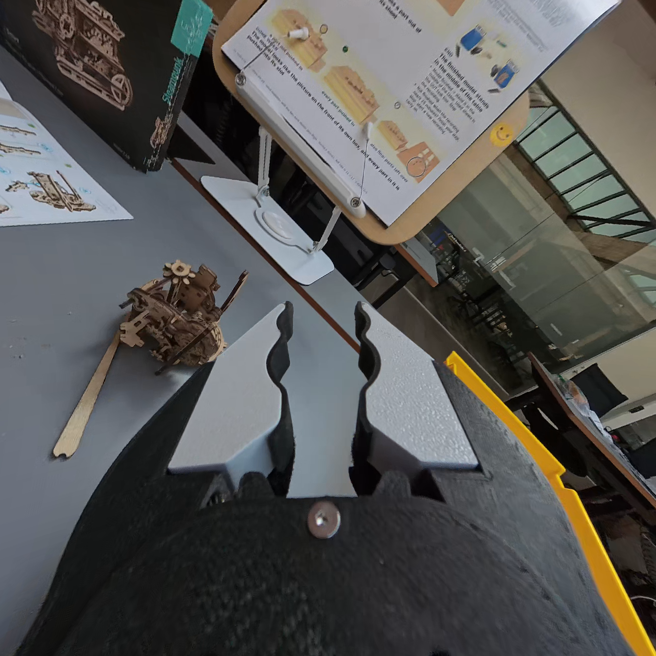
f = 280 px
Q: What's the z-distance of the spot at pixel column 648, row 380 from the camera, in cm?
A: It's 359.1 centimetres away.
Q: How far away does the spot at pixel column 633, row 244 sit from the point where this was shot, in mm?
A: 3153 millimetres or so.
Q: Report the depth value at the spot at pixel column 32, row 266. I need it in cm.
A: 18.7 centimetres or so.
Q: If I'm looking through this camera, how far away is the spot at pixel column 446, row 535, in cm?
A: About 4.8 centimetres from the camera.
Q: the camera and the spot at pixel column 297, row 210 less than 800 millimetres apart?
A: nope
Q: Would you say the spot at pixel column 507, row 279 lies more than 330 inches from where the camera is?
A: nope
